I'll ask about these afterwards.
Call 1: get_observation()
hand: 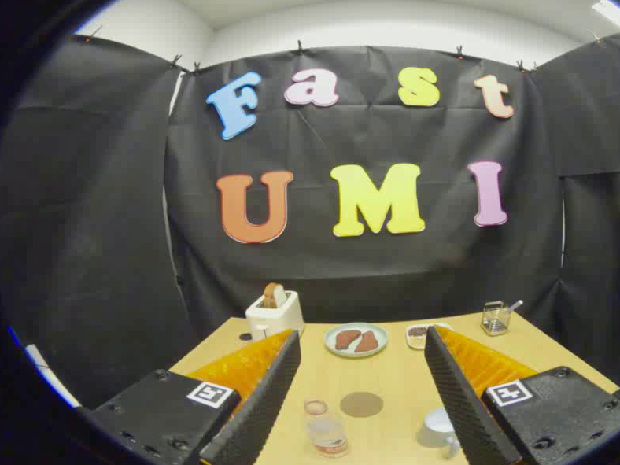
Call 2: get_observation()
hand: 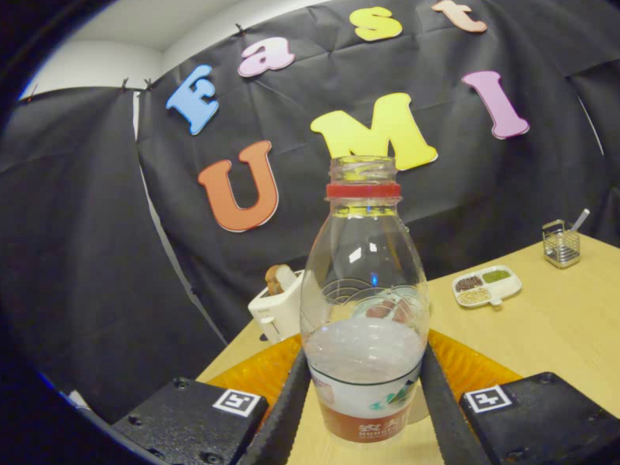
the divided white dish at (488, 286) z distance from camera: 50.1cm
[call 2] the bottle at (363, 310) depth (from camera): 9.6cm
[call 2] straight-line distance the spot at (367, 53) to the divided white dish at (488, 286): 95.2cm
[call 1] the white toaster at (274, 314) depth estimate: 70.7cm
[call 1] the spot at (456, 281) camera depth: 89.2cm
